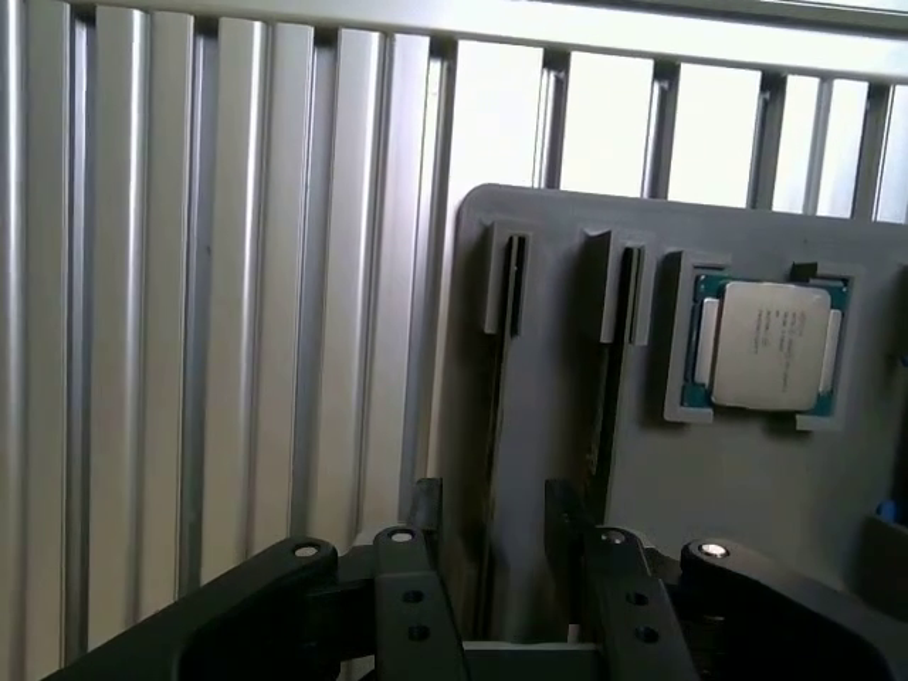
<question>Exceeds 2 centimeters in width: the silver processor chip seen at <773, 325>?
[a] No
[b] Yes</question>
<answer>[b]</answer>
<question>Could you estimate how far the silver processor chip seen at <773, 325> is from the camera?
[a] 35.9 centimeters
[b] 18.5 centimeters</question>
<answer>[b]</answer>
